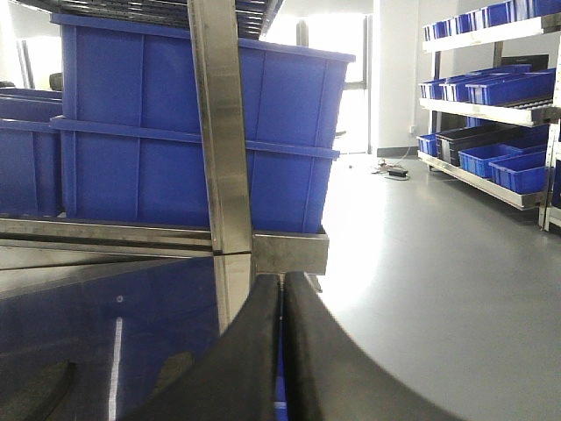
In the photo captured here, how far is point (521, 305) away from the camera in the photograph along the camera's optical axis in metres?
2.200

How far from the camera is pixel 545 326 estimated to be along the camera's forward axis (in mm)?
2022

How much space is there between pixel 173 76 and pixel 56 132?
9.03 inches

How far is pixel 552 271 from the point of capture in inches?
98.80

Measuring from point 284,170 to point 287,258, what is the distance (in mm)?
151

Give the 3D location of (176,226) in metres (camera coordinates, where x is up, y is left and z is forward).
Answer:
(-0.049, 0.170, 0.715)

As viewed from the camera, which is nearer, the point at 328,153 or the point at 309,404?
the point at 309,404

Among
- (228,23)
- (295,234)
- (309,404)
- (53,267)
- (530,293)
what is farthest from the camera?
(530,293)

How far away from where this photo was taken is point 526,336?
195.7 centimetres

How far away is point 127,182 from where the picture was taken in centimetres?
72.9

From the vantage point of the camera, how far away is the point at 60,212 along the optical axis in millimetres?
779

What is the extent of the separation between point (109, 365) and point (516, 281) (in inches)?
99.27

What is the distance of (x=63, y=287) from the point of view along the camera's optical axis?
1.920ft

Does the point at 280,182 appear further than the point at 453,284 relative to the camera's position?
No

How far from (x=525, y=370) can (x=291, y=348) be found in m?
2.042

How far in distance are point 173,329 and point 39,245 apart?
1.001 ft

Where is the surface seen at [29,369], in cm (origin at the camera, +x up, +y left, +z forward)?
(-16.1, 23.4, 40.8)

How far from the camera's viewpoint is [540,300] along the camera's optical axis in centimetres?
223.3

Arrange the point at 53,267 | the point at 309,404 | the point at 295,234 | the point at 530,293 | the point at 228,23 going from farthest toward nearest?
the point at 530,293, the point at 295,234, the point at 53,267, the point at 228,23, the point at 309,404

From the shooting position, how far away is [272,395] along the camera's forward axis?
6.4cm

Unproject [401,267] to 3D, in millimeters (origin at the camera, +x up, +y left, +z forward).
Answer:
(-430, -748, 2669)

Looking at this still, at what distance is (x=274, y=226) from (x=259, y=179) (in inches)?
3.62

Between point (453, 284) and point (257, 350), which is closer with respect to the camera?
point (257, 350)
